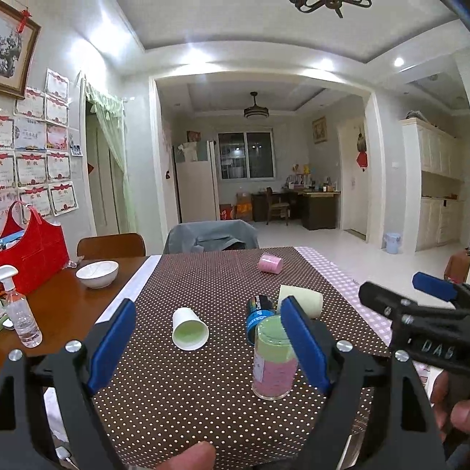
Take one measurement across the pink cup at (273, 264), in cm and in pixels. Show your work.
True size ≈ 8.3 cm
Edge pixels: (259, 259), (282, 268)
Apparent size = √((282 − 259)² + (268 − 259)²) = 25 px
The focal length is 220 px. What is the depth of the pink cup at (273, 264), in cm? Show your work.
Distance = focal length × true size / apparent size = 220 × 8.3 / 25 = 73.0 cm
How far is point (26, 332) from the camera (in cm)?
38.2
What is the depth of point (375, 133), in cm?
225.6
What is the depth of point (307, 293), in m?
0.46
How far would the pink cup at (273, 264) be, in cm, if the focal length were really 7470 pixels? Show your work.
Distance = focal length × true size / apparent size = 7470 × 8.3 / 25 = 2480.0 cm
